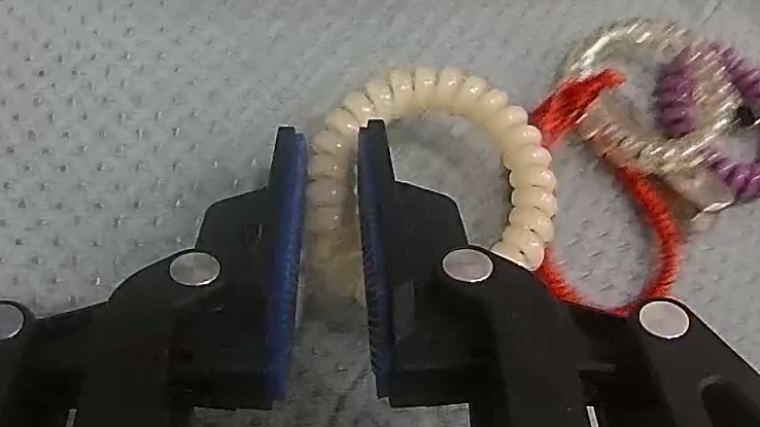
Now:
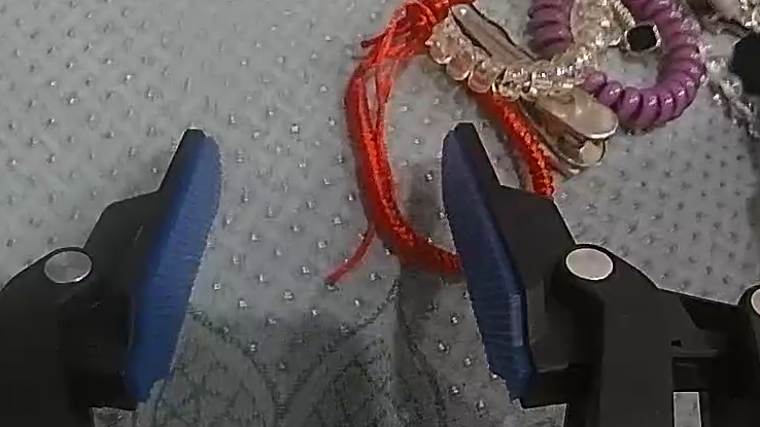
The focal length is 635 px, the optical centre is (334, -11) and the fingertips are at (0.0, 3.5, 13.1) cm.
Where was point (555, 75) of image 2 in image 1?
[684, 153]
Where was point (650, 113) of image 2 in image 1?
[753, 188]
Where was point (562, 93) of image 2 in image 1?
[687, 169]
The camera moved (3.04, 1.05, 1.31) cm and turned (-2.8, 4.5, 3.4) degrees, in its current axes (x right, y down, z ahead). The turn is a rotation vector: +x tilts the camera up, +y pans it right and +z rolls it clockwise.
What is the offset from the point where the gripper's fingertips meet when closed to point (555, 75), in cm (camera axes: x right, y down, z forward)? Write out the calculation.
Match in image 1: (684, 153)
Lens distortion: too large to triangulate
Estimated depth: about 13.6 cm
Right of the camera: about 5.0 cm
Down from the camera: about 2.0 cm
Offset = (right, down, depth) - fingertips = (5.0, 2.0, 13.6) - (0.0, 3.5, 13.1) = (5.0, -1.5, 0.5) cm
Between the fingers? no
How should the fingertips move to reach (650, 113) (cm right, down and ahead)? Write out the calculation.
Match in image 1: (753, 188)
Lens distortion: too large to triangulate
Estimated depth: about 14.1 cm
Right of the camera: about 7.8 cm
Down from the camera: about 3.1 cm
Offset = (right, down, depth) - fingertips = (7.8, 3.1, 14.1) - (0.0, 3.5, 13.1) = (7.8, -0.4, 1.0) cm
Between the fingers? no
